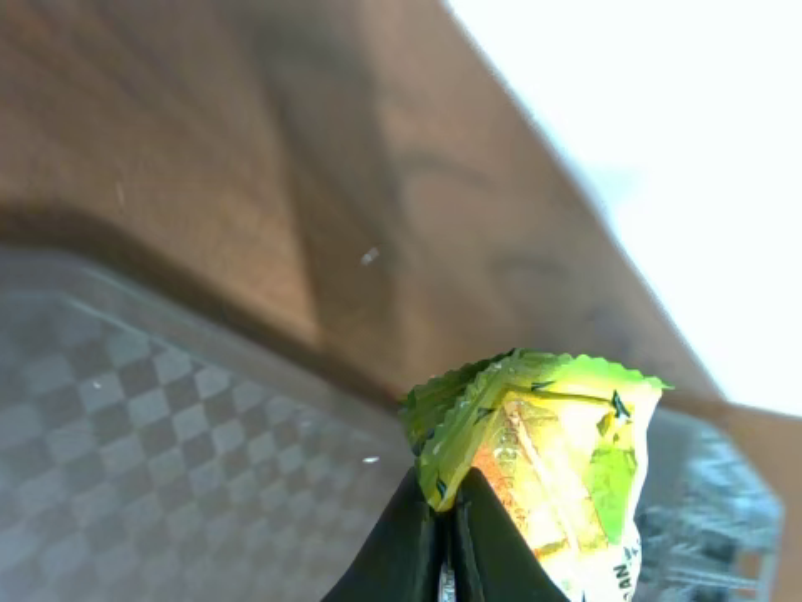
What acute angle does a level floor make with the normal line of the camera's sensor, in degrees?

45

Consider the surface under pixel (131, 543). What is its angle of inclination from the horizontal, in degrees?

1

